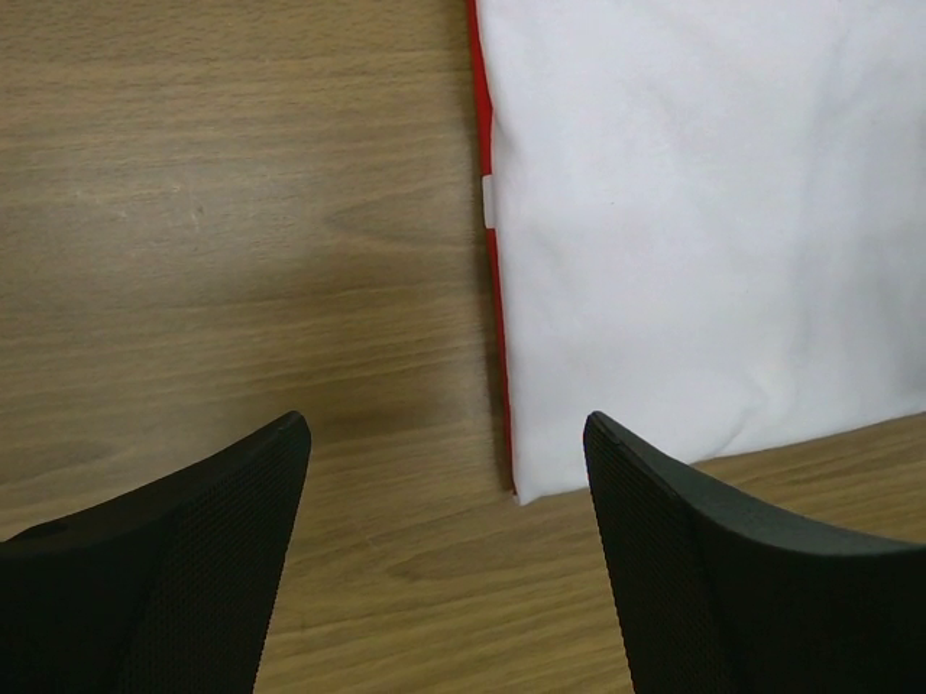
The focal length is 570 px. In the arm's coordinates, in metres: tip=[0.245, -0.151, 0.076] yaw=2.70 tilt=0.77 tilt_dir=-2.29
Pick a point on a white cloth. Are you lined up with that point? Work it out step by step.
White cloth: pixel (709, 162)
Spot straight below the gripper: (406, 380)
Error right in the image ≈ 0.119 m
Error up in the image ≈ 0.082 m
Image right, in the arm's axes = (cos(yaw), sin(yaw)) = (cos(2.70), sin(2.70)) = (-0.904, 0.427)
Image up, in the arm's axes = (-sin(yaw), cos(yaw)) = (-0.427, -0.904)
Move = error right · image right + error up · image up = 0.119 · (-0.904, 0.427) + 0.082 · (-0.427, -0.904) = (-0.143, -0.023) m
New position = tip + move = (0.245, -0.151) + (-0.143, -0.023) = (0.102, -0.174) m
Length of the move = √((-0.143)² + (-0.023)²) = 0.145 m
Lined up (within 0.02 m)? 0.145 ≥ 0.02, so no
